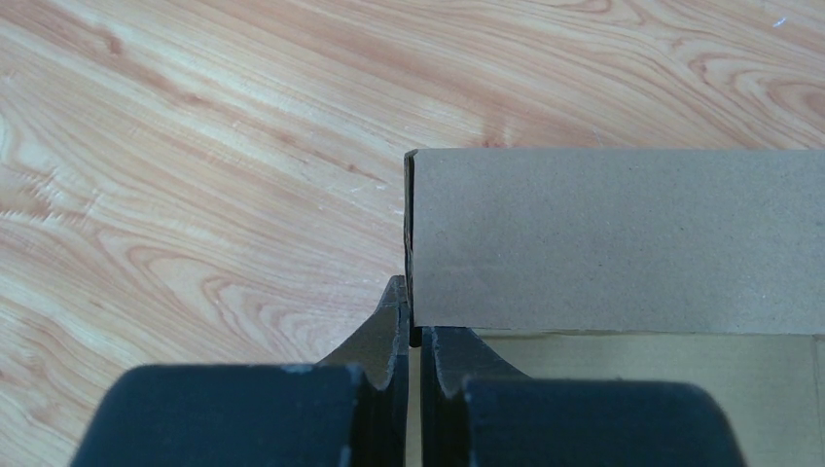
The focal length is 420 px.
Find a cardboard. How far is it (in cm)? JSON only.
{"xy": [568, 238], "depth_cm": 10.2}
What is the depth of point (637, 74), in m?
0.21
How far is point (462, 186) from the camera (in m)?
0.11
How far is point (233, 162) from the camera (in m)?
0.21
